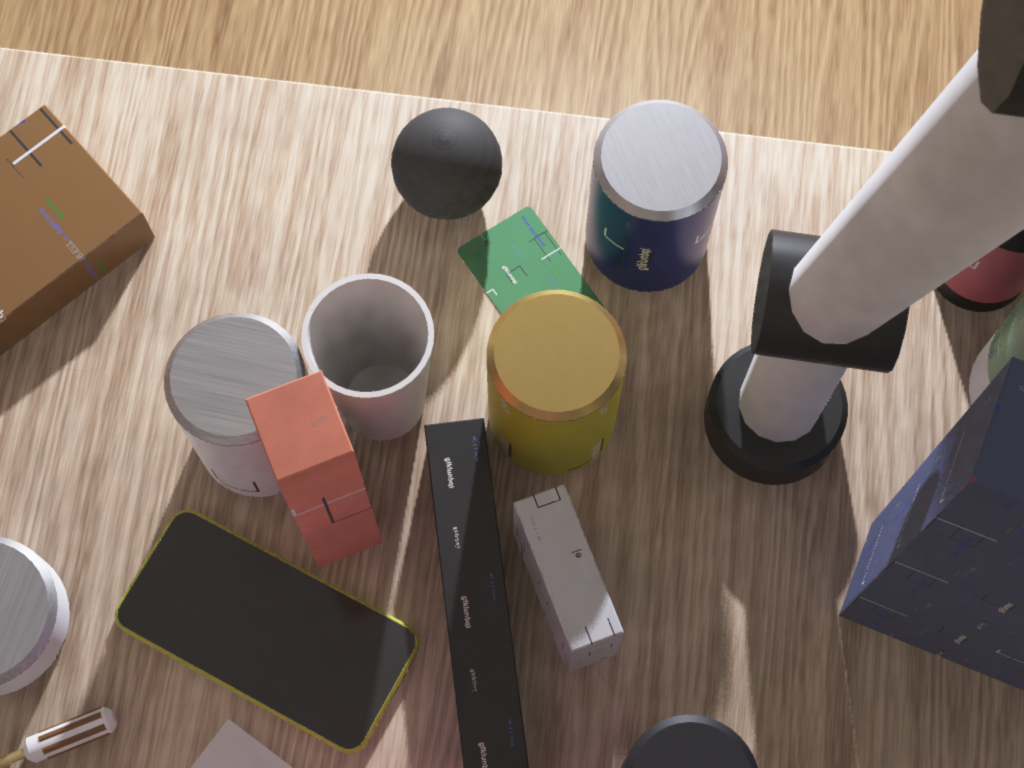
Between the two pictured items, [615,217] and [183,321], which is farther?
[183,321]

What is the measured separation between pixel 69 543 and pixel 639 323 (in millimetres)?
356

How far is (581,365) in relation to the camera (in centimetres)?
85.8

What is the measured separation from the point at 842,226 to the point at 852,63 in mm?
1301

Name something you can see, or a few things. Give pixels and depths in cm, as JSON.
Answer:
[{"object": "phone", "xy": [268, 630], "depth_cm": 91.5}, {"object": "cup", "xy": [372, 352], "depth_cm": 95.5}]

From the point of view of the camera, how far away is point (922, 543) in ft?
2.472

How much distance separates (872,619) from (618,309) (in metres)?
0.235

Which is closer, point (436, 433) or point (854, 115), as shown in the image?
point (436, 433)

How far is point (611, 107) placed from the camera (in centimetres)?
182.8

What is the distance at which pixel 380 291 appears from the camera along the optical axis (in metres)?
0.887

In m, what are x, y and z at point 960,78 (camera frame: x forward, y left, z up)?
(0.430, -0.118, 0.080)

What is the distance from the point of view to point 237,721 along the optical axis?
0.907m

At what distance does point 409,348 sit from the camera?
0.935 meters

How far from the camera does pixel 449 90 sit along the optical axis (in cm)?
183.5

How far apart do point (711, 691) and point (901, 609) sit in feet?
0.387

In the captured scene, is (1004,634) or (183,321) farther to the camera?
(183,321)

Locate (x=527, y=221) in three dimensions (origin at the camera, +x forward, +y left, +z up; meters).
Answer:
(1.005, -0.009, 0.099)

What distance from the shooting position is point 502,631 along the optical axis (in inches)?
34.70
